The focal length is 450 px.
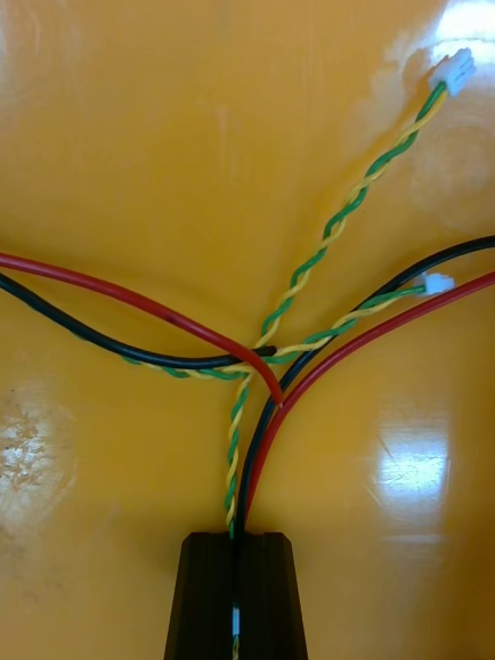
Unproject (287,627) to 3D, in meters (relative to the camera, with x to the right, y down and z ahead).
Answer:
(0.007, 0.053, 0.080)

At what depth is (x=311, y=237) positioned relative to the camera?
77 millimetres

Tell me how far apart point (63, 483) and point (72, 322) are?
37 mm

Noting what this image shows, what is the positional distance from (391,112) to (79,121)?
4.9cm

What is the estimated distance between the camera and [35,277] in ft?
0.251

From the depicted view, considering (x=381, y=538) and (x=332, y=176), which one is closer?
(x=332, y=176)

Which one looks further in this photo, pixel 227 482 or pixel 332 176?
pixel 227 482

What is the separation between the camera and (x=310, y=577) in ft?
0.351

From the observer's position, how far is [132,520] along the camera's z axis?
0.319ft

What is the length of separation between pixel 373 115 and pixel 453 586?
11.0cm

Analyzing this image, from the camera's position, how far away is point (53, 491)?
0.093m

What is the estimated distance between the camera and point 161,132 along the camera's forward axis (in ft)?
0.228

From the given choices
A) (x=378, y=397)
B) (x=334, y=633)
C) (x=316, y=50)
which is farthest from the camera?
(x=334, y=633)

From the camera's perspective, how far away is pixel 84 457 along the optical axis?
0.297 feet

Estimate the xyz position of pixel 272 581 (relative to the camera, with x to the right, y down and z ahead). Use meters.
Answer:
(0.005, 0.050, 0.089)

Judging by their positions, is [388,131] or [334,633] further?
[334,633]

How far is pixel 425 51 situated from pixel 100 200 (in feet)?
0.182

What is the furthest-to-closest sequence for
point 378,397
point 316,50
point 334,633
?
point 334,633, point 378,397, point 316,50

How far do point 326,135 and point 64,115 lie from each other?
41 mm

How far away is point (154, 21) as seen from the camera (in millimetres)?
64

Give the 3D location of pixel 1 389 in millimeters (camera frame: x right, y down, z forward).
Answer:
(-46, 11, 84)

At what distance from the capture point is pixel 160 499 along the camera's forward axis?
96 millimetres

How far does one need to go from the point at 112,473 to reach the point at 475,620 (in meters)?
0.101
